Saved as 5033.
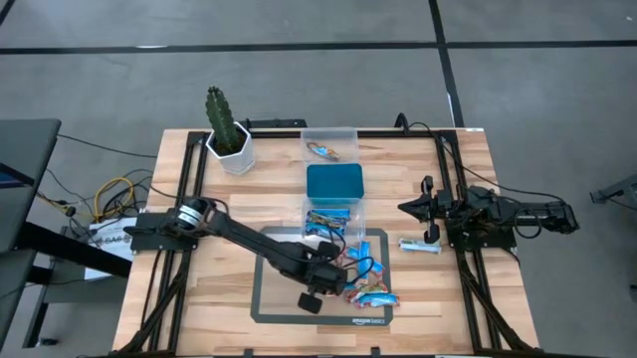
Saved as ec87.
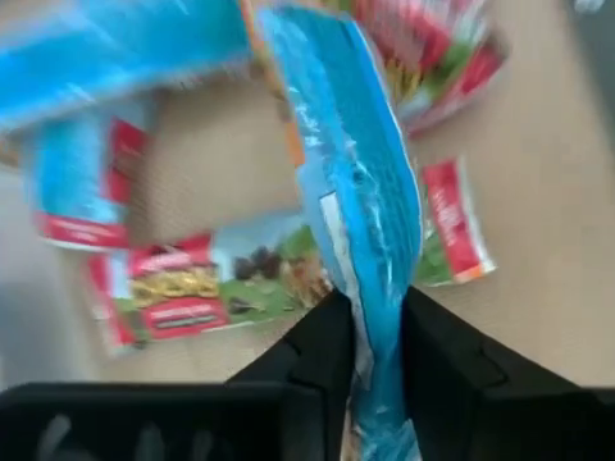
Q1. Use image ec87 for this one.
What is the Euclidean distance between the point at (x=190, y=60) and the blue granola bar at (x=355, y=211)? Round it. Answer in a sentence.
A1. The distance from the point at (x=190, y=60) to the blue granola bar at (x=355, y=211) is 9 centimeters.

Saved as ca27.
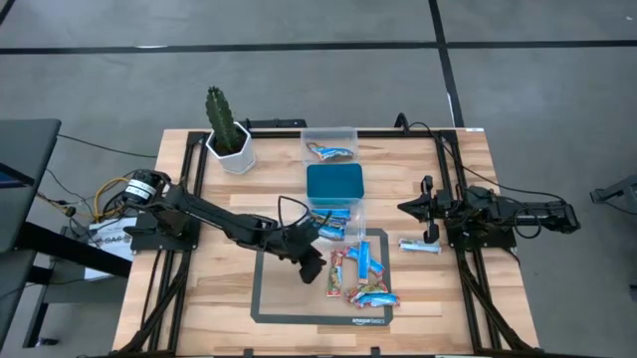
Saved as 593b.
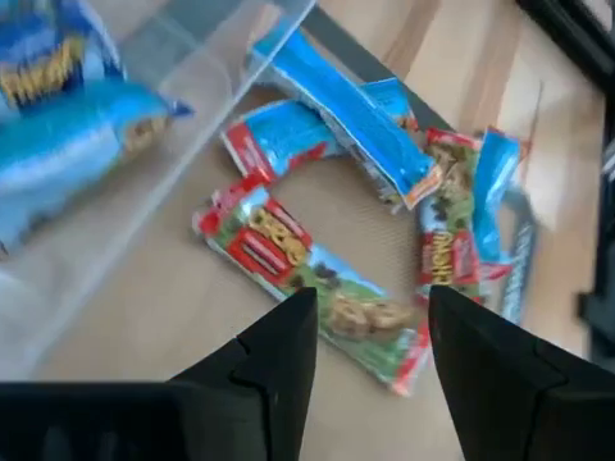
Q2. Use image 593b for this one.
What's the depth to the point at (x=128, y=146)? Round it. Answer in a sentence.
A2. The photo places the point at (x=128, y=146) at a depth of 17 centimeters.

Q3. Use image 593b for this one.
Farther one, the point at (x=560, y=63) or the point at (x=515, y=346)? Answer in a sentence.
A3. Between the point at (x=560, y=63) and the point at (x=515, y=346), the greater distance from the camera belongs to the point at (x=560, y=63).

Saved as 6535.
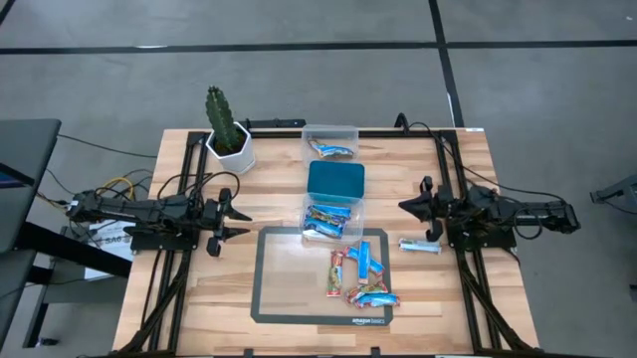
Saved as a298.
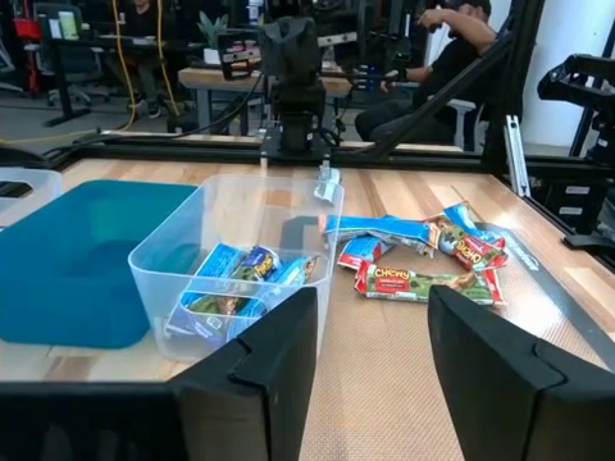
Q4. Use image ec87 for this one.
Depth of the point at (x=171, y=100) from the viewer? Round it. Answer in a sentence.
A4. The camera is separated from the point at (x=171, y=100) by 17 centimeters.

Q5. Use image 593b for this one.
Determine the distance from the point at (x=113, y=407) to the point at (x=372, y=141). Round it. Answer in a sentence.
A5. distance from the point at (x=113, y=407) to the point at (x=372, y=141) is roughly 21 centimeters

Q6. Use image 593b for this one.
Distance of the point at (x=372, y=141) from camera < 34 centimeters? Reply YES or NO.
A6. YES

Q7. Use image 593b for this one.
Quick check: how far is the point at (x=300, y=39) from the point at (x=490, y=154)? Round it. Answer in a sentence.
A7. Going straight from the point at (x=300, y=39) to the point at (x=490, y=154) covers 16 centimeters.

